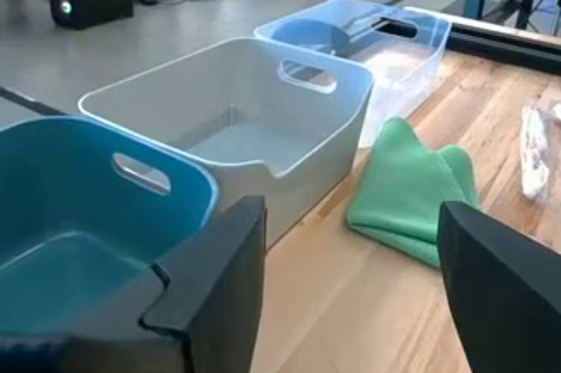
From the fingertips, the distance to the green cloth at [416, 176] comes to 319mm.
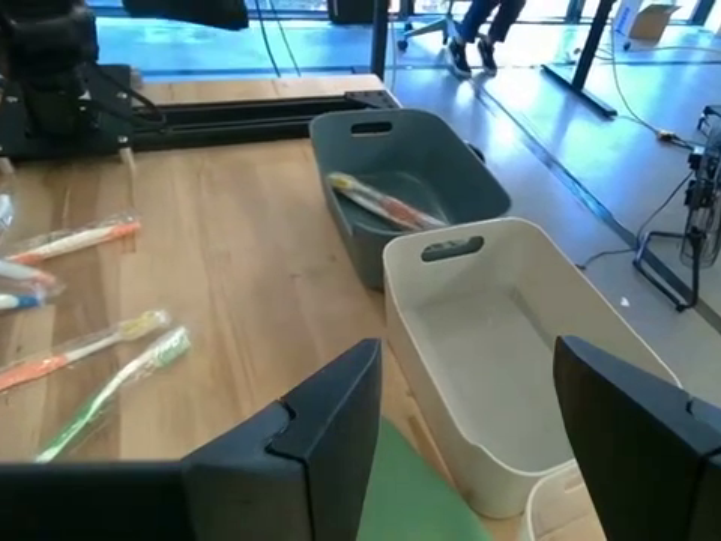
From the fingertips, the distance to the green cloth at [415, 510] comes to 208mm.
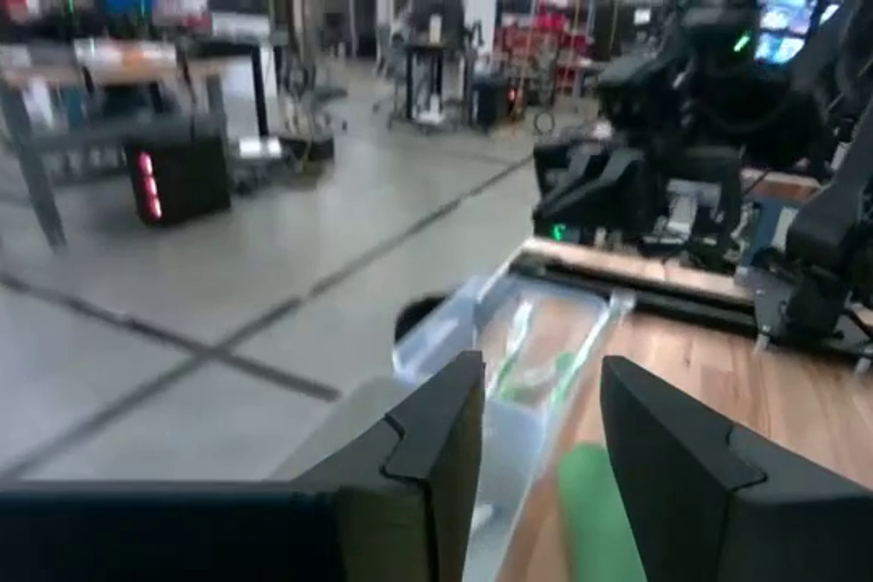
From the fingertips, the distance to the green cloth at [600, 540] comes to 279mm.
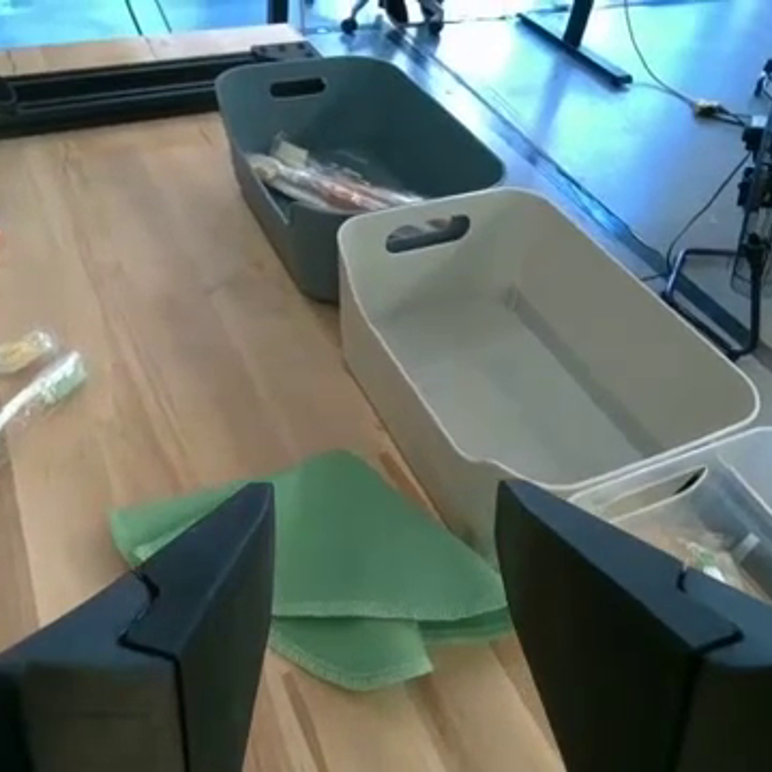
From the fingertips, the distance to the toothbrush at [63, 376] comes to 313mm.
